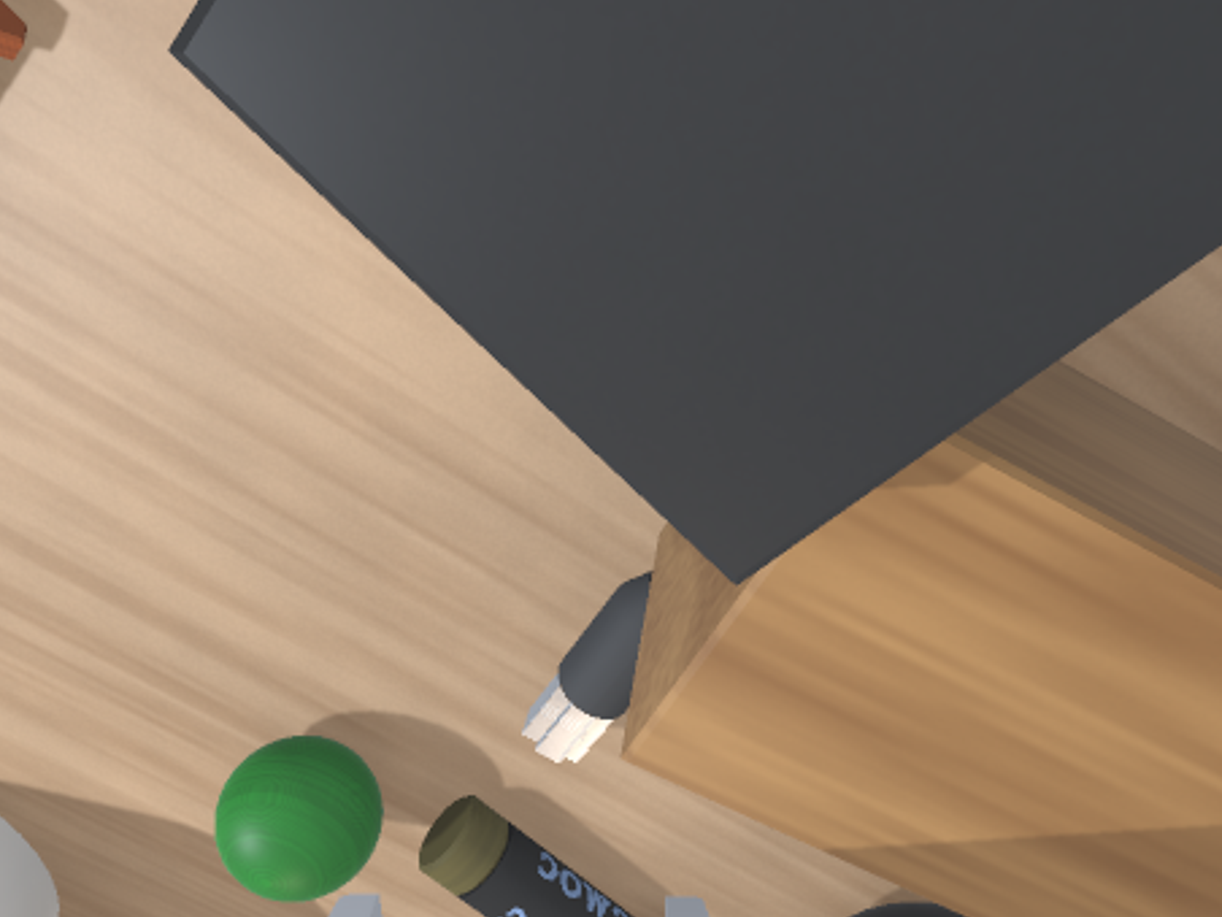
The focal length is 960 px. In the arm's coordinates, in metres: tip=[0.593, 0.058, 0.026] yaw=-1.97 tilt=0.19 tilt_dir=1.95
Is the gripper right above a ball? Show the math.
Ball: pixel (298, 818)
Spot straight below the gripper: (574, 705)
Offset right in the image ≈ -0.049 m
Offset up in the image ≈ -0.024 m
Image right, in the arm's axes = (cos(yaw), sin(yaw)) = (cos(-1.97), sin(-1.97)) = (-0.389, -0.921)
Image up, in the arm's axes = (-sin(yaw), cos(yaw)) = (0.921, -0.389)
Move = offset right · image right + offset up · image up = -0.049 · (-0.389, -0.921) + (-0.024) · (0.921, -0.389) = (-0.003, 0.054) m
Goal = tip + move = (0.593, 0.058) + (-0.003, 0.054) = (0.590, 0.112) m
Length of the move = √((-0.003)² + 0.054²) = 0.054 m
Lined up (within 0.02 m)? 0.054 ≥ 0.02, so no
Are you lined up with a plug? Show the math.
Plug: pixel (593, 677)
Spot straight below the gripper: (574, 705)
Offset right in the image ≈ 0.004 m
Offset up in the image ≈ 0.007 m
Image right, in the arm's axes = (cos(yaw), sin(yaw)) = (cos(-1.97), sin(-1.97)) = (-0.389, -0.921)
Image up, in the arm's axes = (-sin(yaw), cos(yaw)) = (0.921, -0.389)
Move = offset right · image right + offset up · image up = 0.004 · (-0.389, -0.921) + 0.007 · (0.921, -0.389) = (0.005, -0.006) m
Goal = tip + move = (0.593, 0.058) + (0.005, -0.006) = (0.598, 0.052) m
Length of the move = √(0.005² + (-0.006)²) = 0.008 m
Lined up (within 0.02 m)? 0.008 < 0.02, so yes
